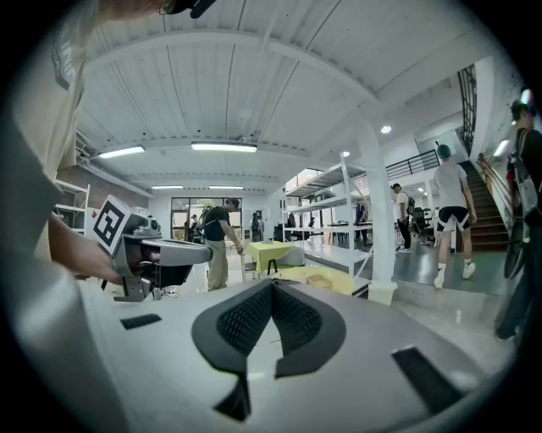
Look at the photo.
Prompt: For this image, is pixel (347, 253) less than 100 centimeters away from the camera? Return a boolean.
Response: False

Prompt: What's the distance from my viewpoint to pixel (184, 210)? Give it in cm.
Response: 465.0 centimeters.

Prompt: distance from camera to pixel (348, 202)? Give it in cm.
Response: 140.8 centimeters.

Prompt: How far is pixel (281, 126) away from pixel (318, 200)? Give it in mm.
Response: 1528 millimeters.

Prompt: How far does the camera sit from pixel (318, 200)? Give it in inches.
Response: 86.7 inches.

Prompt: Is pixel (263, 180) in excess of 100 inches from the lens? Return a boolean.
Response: True

